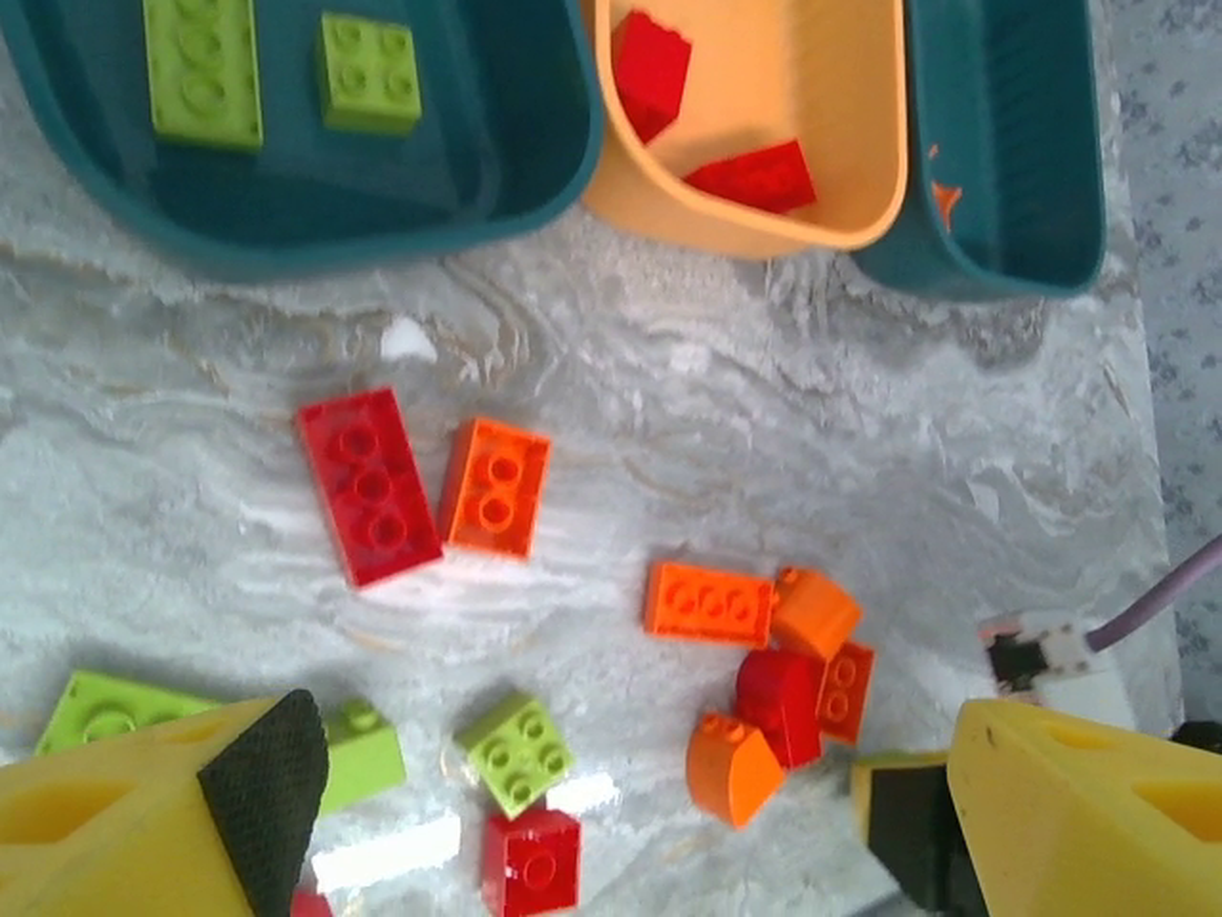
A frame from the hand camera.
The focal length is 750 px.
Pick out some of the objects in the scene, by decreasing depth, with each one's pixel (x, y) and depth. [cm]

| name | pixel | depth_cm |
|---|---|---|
| dark teal plastic bin | [1005, 197] | 47.3 |
| light orange plastic bin | [829, 75] | 37.7 |
| orange toy brick | [842, 702] | 35.9 |
| red toy brick | [776, 180] | 35.7 |
| orange toy brick | [816, 616] | 34.7 |
| red toy brick | [778, 690] | 33.4 |
| orange toy brick | [684, 602] | 33.3 |
| red toy brick | [650, 62] | 31.3 |
| orange toy brick | [732, 770] | 31.2 |
| dark teal plastic bin | [508, 136] | 29.8 |
| orange toy brick | [497, 472] | 28.4 |
| lime green toy brick | [516, 747] | 27.7 |
| red toy brick | [531, 862] | 27.5 |
| lime green toy brick | [367, 69] | 26.4 |
| red toy brick | [358, 447] | 25.6 |
| lime green toy brick | [201, 54] | 24.3 |
| lime green toy brick | [365, 759] | 23.8 |
| lime green toy brick | [92, 705] | 21.9 |

